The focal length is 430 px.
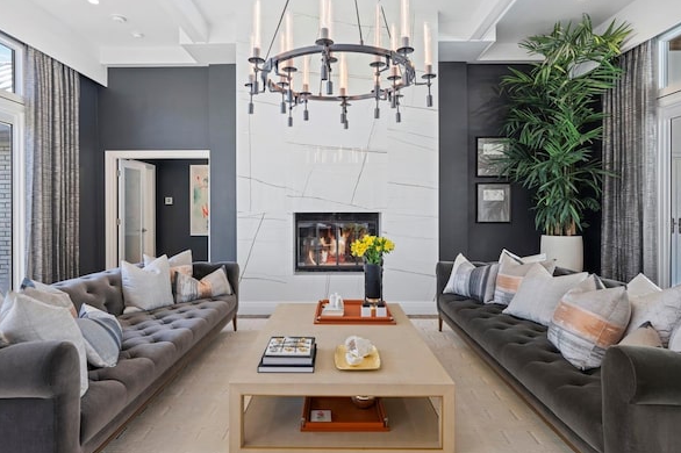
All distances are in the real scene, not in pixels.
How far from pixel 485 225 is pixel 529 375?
356cm

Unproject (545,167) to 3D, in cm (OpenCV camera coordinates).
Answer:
(218, -62, 461)

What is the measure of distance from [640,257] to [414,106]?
2.74 m

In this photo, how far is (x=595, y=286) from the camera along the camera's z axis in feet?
8.01

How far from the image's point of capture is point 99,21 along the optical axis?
461 centimetres

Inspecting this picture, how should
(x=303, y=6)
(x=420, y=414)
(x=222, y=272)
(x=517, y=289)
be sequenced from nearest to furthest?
(x=420, y=414)
(x=517, y=289)
(x=222, y=272)
(x=303, y=6)

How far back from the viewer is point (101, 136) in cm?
548

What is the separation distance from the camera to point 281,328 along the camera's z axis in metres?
2.73

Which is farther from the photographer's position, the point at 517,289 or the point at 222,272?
the point at 222,272

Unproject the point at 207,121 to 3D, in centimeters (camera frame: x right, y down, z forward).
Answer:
(-171, -135, 546)

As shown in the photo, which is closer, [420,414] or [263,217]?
[420,414]

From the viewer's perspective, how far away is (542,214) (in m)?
4.89

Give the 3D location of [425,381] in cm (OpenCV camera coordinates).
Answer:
(37, 68, 189)

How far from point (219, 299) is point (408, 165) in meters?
2.53

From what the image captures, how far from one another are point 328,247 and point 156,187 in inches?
153

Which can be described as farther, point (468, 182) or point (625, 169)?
point (468, 182)

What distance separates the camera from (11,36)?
3969 mm

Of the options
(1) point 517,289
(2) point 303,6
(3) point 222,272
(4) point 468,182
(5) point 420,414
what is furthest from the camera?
(4) point 468,182

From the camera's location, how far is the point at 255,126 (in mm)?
4833

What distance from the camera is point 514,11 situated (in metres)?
4.48

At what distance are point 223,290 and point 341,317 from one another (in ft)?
4.35

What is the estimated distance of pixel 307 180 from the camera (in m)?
4.86

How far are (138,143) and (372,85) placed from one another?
3.09m
